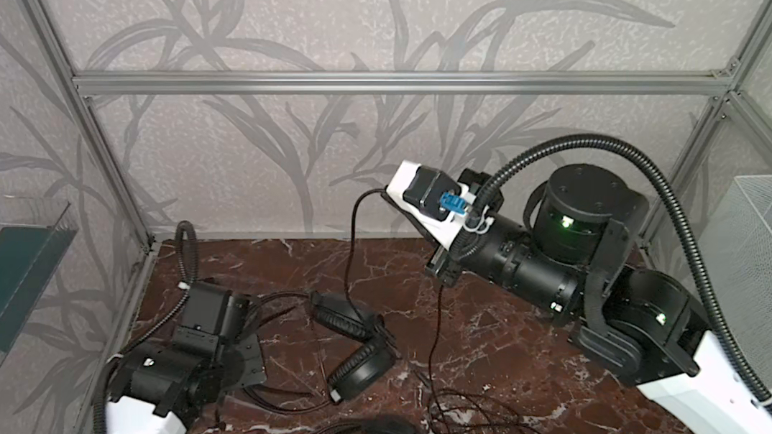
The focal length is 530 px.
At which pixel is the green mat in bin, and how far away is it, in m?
(6, 294), 0.655 m
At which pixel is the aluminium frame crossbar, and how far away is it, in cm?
(89, 85), 95.6 cm
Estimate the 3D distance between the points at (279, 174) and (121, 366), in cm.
71.2
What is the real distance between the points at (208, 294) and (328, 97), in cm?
58.9
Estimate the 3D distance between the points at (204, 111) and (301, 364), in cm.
52.6
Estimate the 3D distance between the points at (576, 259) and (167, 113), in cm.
90.4
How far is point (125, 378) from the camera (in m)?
0.496
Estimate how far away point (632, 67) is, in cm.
97.3
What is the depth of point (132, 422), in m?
0.467
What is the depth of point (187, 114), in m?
1.033
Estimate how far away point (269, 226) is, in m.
1.260
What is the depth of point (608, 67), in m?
0.972
